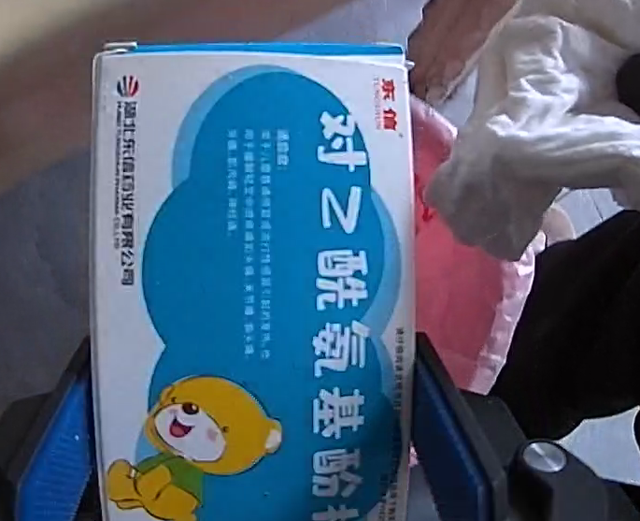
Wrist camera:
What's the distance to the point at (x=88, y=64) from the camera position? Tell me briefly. Depth: 16.3 centimeters.
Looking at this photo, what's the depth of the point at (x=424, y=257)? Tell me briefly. About 43.9 centimeters.
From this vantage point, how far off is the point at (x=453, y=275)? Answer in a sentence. The camera is 40.7 centimeters from the point at (x=453, y=275).
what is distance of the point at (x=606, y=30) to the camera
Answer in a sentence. That's 11.2 centimeters.
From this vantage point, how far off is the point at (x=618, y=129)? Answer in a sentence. The depth is 9.9 centimeters.
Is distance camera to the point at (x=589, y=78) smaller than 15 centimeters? yes
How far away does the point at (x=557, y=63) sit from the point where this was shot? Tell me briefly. Roughly 11.1 centimeters from the viewpoint.
